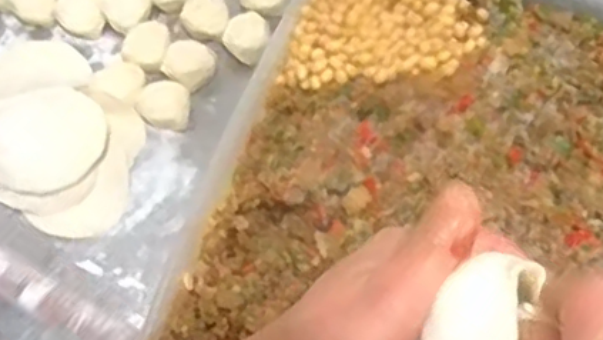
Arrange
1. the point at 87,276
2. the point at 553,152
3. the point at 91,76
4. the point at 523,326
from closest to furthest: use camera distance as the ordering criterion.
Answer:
the point at 523,326 → the point at 553,152 → the point at 87,276 → the point at 91,76

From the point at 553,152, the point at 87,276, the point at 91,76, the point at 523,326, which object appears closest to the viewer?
the point at 523,326

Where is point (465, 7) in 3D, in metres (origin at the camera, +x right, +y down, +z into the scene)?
(0.110, -0.108, 0.527)

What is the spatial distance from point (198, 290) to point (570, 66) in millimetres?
284

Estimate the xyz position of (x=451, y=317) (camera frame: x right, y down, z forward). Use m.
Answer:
(0.052, 0.052, 0.273)

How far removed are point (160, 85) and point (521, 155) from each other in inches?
11.44

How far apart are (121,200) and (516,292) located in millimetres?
403

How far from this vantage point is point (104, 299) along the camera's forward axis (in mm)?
573

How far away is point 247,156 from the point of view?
50.0 cm

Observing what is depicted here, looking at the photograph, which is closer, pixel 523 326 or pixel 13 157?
pixel 523 326

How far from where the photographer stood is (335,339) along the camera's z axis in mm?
278

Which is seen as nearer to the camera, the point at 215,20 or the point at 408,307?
the point at 408,307

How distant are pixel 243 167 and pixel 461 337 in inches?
9.81

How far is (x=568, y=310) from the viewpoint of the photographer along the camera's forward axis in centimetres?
23.8

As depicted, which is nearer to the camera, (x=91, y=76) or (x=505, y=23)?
(x=505, y=23)

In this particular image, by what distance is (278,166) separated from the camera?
0.484m

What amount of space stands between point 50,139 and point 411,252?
393mm

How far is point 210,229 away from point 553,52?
0.843 ft

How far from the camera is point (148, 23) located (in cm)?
66.2

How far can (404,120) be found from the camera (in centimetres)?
48.6

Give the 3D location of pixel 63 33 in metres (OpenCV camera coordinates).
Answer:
(-0.201, -0.115, 0.678)

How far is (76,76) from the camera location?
0.648 metres

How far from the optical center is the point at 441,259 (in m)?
0.280
